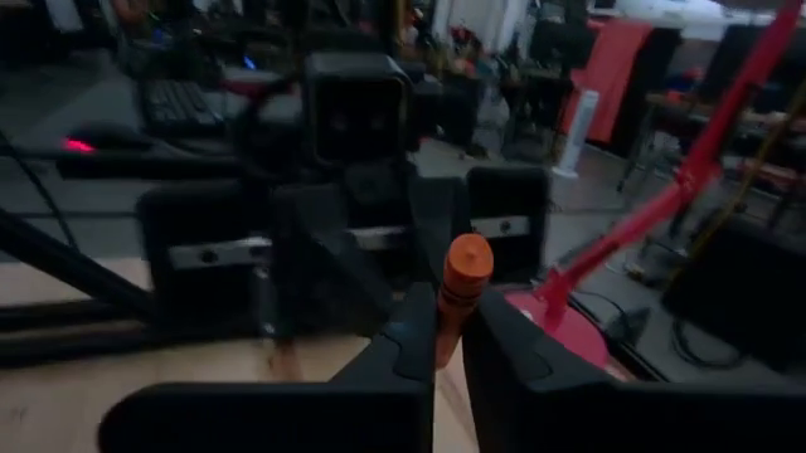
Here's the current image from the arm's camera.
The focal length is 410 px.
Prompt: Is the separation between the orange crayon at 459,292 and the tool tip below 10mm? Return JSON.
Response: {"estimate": false}

